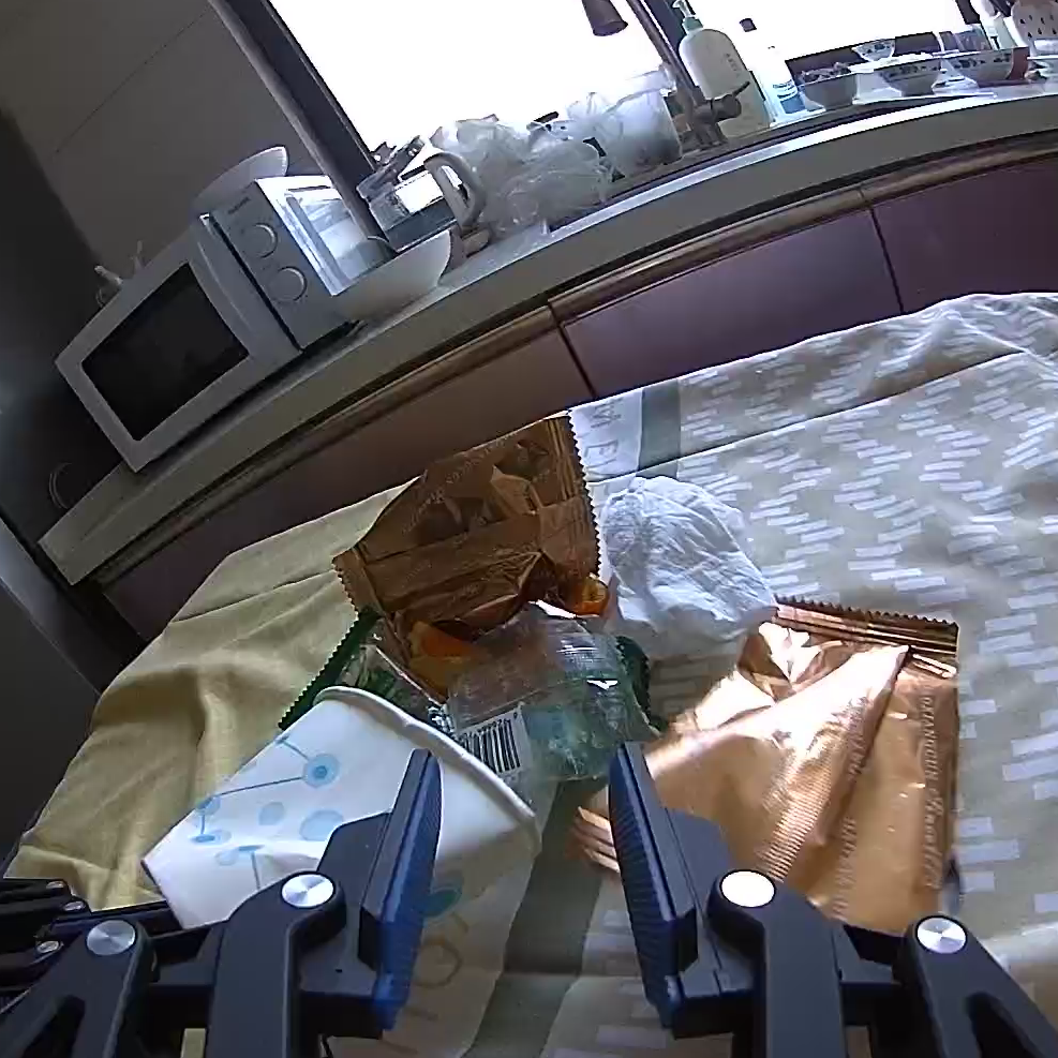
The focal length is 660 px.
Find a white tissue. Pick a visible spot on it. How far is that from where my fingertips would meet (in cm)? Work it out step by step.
Where the fingertips would meet: at (523, 789), depth ≈ 12.9 cm
White tissue: at (688, 593), depth ≈ 18.9 cm
Forward = object depth - fingertip depth = 18.9 - 12.9 = 6.0 cm
Right of the fingertips ≈ 4.9 cm
Down from the fingertips ≈ -4.1 cm
Distance = √(forward² + right² + down²) = √(6.0² + 4.9² + (-4.1)²) = 8.8 cm
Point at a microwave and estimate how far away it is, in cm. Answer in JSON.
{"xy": [189, 337], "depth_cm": 78.2}
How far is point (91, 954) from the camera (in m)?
0.061
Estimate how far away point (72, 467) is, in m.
0.852
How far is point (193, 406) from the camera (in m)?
0.844
